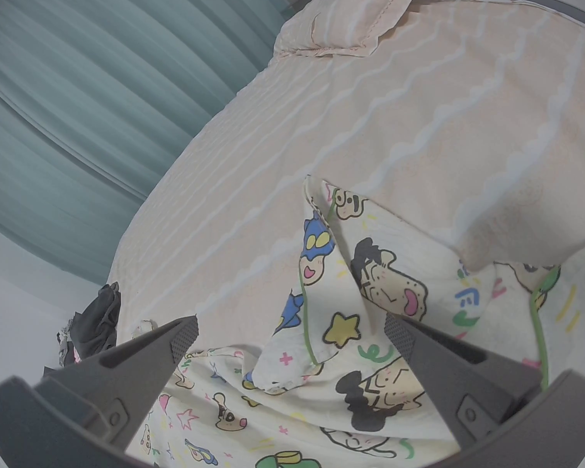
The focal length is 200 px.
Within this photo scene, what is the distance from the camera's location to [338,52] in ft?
1.021

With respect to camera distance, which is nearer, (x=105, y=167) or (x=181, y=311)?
(x=181, y=311)

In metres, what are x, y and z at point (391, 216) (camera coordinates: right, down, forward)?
(0.067, -0.012, 0.128)

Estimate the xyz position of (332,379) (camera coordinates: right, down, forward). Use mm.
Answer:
(24, 86, 103)

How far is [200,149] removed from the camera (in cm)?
65.4

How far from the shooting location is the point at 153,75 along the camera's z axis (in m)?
0.789

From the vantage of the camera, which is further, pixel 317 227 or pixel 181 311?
pixel 181 311

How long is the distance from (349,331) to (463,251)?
0.083m

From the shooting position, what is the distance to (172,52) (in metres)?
0.742

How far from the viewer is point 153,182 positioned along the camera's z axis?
1267 mm

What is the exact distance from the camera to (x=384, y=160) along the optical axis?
16.0 centimetres

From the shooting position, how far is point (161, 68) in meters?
0.781

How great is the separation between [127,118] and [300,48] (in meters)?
1.157

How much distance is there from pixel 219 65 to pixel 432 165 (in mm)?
1306

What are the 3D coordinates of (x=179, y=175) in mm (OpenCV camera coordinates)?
(-430, -218, 678)

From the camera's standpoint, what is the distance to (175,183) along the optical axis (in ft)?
2.158

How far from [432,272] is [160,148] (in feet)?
4.987

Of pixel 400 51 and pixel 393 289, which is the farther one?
pixel 400 51

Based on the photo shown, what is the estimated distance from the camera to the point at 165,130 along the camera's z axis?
1047 mm

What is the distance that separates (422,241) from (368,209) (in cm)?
4.7

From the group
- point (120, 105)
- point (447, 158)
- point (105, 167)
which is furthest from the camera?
point (105, 167)

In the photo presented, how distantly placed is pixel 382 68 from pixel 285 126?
17.7 centimetres

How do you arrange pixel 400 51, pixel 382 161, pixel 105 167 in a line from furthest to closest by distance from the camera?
pixel 105 167
pixel 400 51
pixel 382 161
